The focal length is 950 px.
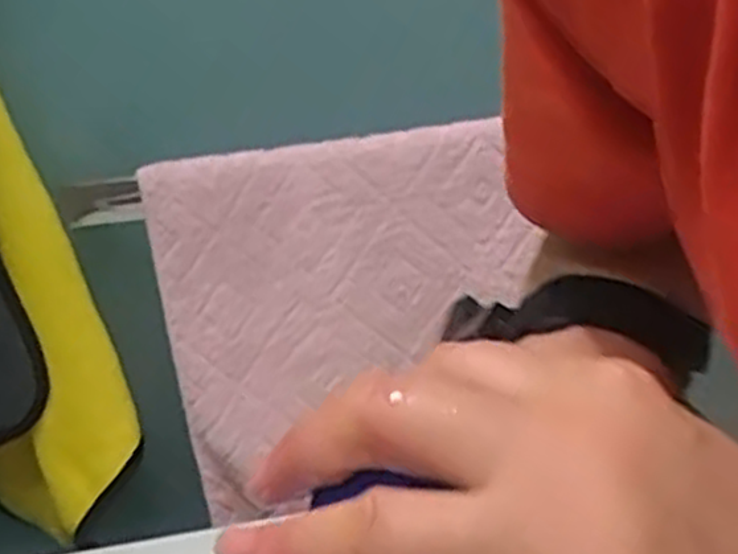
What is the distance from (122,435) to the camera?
26.46 inches

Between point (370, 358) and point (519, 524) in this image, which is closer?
point (519, 524)

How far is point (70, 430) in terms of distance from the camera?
65.7 centimetres

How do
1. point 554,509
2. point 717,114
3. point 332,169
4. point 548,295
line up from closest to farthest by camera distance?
point 554,509 → point 717,114 → point 548,295 → point 332,169

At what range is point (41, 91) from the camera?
0.649m

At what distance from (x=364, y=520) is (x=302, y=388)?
19.93 inches

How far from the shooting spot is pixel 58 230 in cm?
66.3

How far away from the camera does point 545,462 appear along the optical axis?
0.579 ft

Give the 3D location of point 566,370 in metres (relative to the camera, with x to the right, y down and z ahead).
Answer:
(0.040, 0.019, 0.197)

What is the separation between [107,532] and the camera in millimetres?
721

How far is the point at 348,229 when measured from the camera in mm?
655

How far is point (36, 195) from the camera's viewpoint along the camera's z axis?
2.135 ft

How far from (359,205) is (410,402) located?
0.465 meters

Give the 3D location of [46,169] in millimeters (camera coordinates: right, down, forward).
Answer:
(-227, -75, 657)

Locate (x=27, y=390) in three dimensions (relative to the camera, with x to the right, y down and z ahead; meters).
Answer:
(-0.247, 0.083, 0.677)

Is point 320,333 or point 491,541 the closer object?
point 491,541

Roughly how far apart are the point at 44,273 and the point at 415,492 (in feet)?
1.730

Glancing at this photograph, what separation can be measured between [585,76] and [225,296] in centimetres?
44.0

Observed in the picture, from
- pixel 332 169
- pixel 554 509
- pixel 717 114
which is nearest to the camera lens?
pixel 554 509

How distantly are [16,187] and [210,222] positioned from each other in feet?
0.447

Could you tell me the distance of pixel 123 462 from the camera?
66.7 cm

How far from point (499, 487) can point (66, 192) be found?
0.558 m

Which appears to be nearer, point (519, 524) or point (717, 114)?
point (519, 524)
